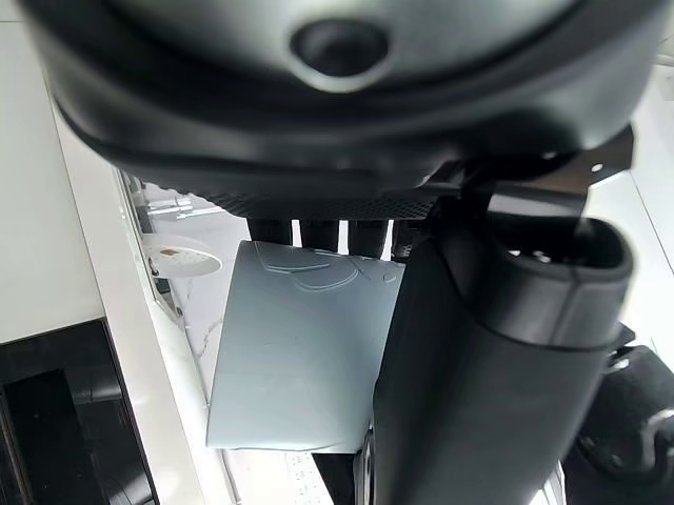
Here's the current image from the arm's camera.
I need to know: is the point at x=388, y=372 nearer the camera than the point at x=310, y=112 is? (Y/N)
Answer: N
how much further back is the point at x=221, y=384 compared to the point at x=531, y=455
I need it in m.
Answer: 0.028 meters.
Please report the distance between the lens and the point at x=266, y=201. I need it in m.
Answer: About 0.082 meters from the camera.
